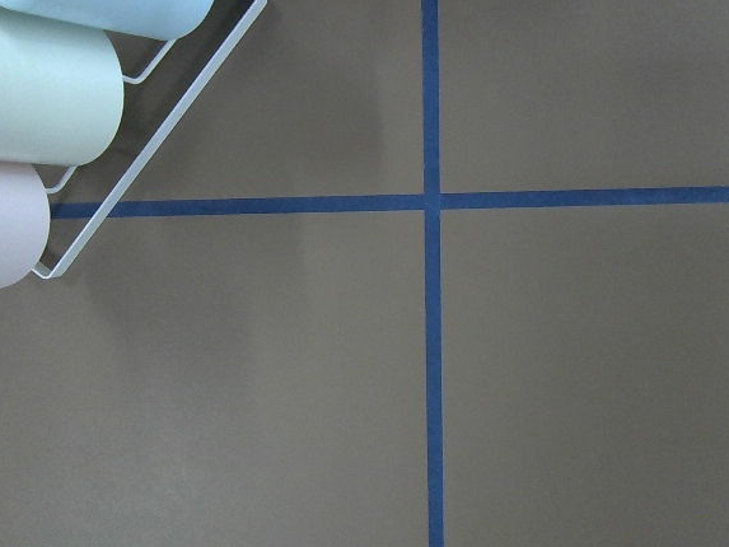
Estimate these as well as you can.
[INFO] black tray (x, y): Black tray not found
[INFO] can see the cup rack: YES
